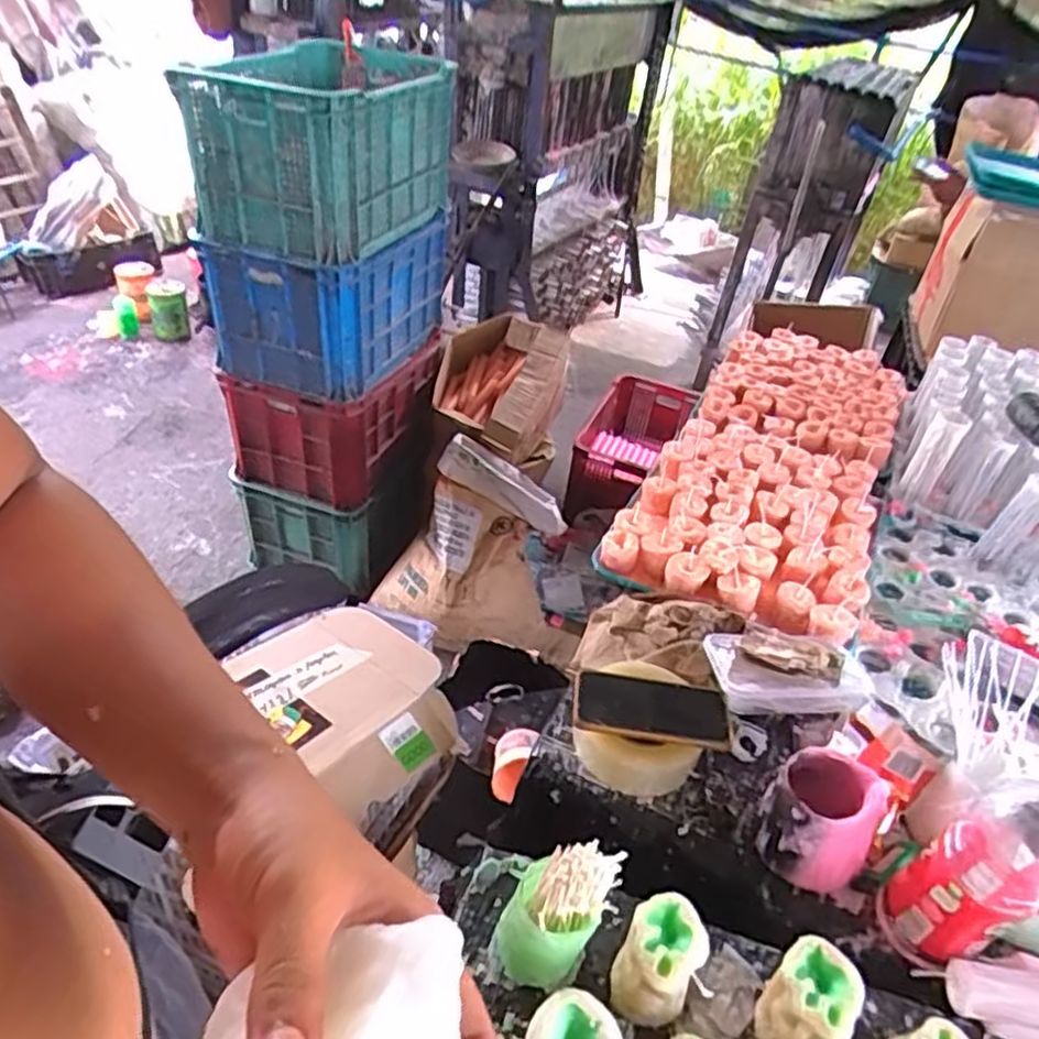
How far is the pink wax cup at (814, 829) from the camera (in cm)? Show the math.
Edges: (848, 756), (791, 884)
Actual size ≈ 13.0 cm
Size in the image = √((848 - 791)² + (884 - 756)²) = 140 px
Focal length ≈ 760 px
Depth = focal length × actual size / size in the image = 760 × 13.0 / 140 = 70.6 cm
